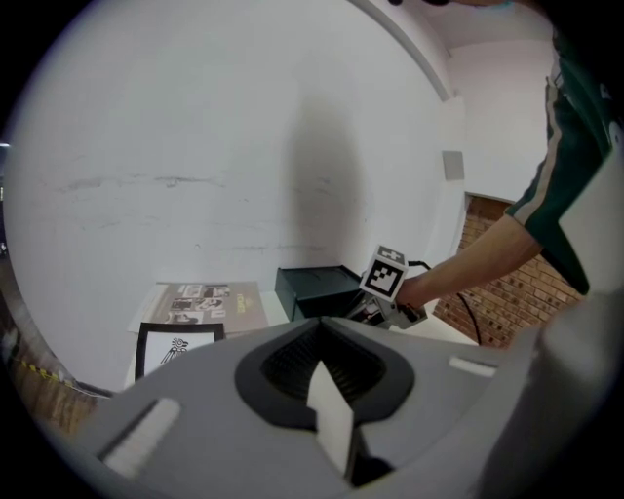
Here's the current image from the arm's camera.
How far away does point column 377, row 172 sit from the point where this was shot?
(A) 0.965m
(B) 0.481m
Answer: B
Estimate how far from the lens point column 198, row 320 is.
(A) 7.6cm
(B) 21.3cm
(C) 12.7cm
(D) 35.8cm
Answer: B
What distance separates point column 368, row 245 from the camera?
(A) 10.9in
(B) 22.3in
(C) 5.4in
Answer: B
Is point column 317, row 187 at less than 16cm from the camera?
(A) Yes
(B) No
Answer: B
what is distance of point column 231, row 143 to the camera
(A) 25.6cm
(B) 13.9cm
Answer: A
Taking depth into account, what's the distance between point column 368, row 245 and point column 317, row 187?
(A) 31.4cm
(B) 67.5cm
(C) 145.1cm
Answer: A
